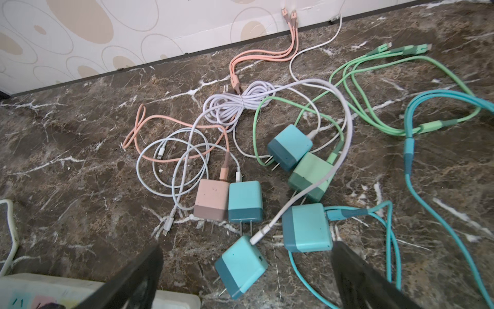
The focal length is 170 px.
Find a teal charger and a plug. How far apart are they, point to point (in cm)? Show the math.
Teal charger: pixel (290, 145), depth ≈ 21.9 cm
Plug: pixel (240, 265), depth ≈ 18.5 cm
Offset in the image plane ≈ 13.7 cm
Depth offset = 21.9 − 18.5 = 3.4 cm
Distance = √(offset in the image plane² + depth offset²) = √(13.7² + 3.4²) = 14.1 cm
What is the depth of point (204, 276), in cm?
21.4
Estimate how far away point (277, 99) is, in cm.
27.3
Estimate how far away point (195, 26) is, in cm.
36.8
